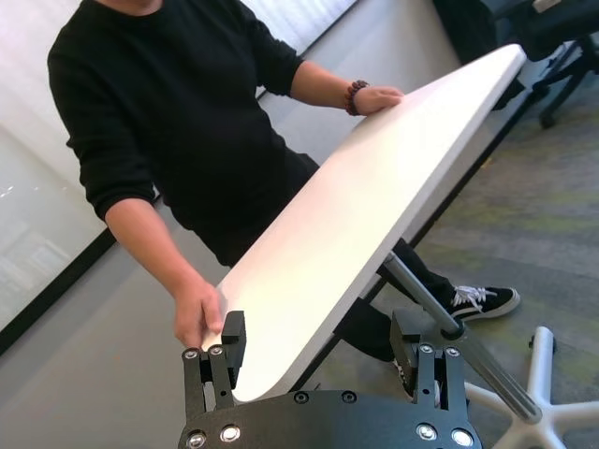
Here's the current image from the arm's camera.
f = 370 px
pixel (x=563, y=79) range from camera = 1894mm.
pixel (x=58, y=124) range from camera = 1189mm.
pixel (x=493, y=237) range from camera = 1446mm.
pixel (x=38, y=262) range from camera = 1220mm.
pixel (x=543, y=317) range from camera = 1078mm.
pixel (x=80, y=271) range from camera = 1271mm.
